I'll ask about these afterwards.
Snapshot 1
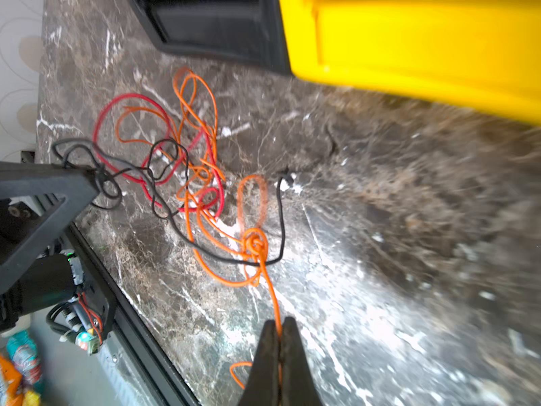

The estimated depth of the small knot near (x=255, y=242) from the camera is 17.1 cm.
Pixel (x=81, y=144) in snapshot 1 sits 31.4 cm from the camera.
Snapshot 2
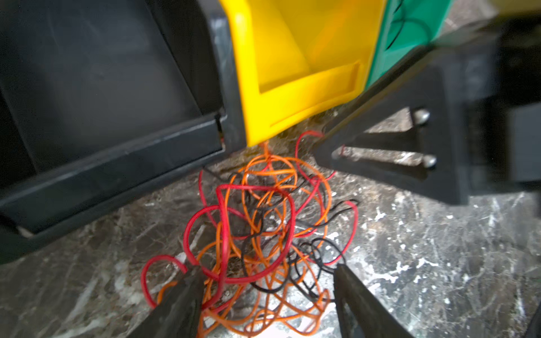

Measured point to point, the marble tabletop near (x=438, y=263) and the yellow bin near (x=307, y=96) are 21.1 cm apart.
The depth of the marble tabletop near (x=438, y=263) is 19.4 cm.
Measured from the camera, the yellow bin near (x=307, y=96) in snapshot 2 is 13.7 cm away.
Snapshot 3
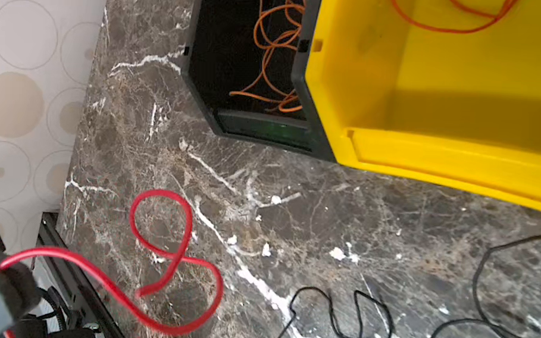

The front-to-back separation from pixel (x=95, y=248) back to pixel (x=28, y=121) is 8.1 cm.
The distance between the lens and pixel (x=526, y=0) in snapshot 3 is 23.9 cm.
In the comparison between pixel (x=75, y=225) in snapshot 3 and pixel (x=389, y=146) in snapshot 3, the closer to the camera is pixel (x=389, y=146) in snapshot 3.
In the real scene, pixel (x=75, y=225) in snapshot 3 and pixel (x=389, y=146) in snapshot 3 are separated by 51.4 cm, point to point.
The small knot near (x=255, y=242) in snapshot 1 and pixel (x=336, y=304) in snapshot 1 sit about 6.9 cm from each other.
